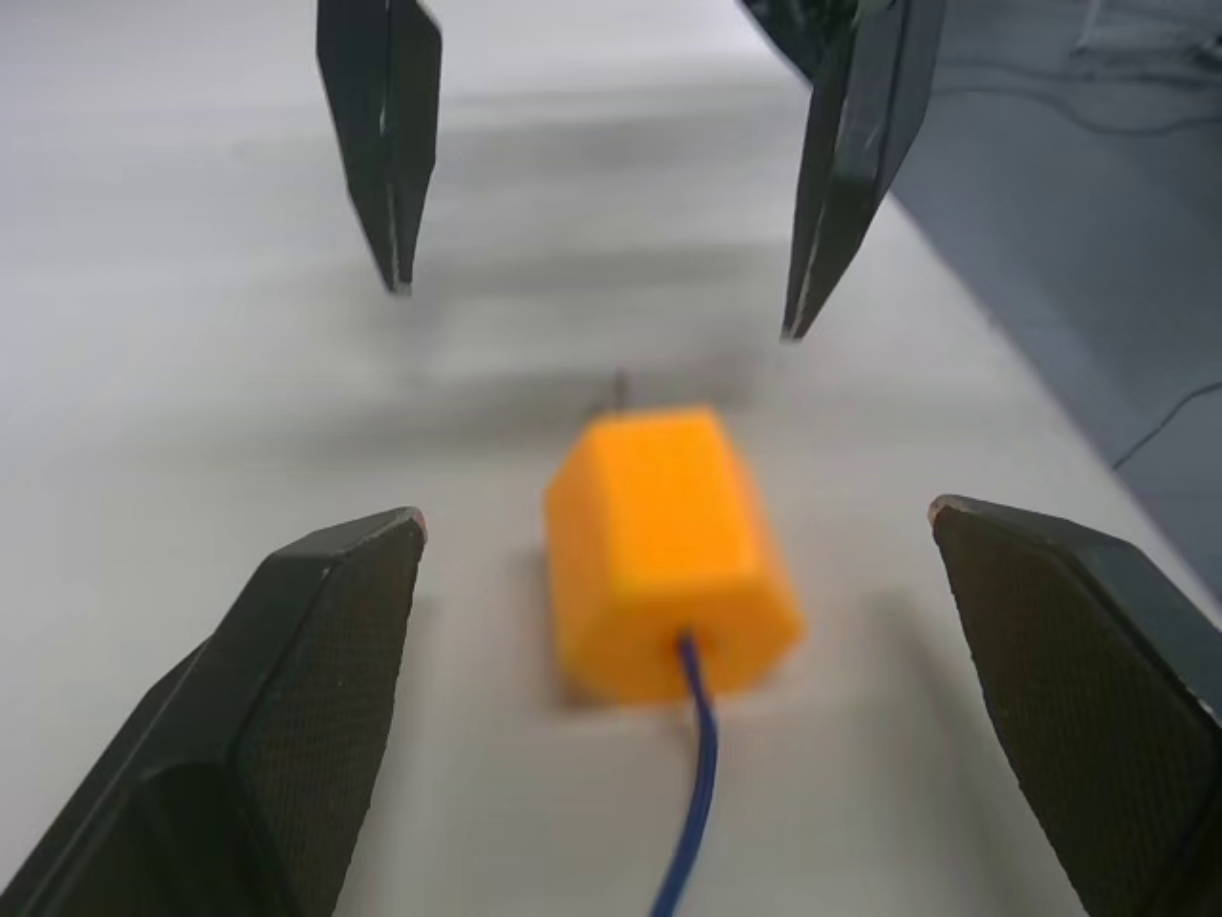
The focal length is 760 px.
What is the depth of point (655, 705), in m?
0.105
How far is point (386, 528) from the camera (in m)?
0.088
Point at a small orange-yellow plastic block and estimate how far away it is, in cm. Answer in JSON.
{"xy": [663, 554], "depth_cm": 9.3}
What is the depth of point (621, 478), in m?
0.102
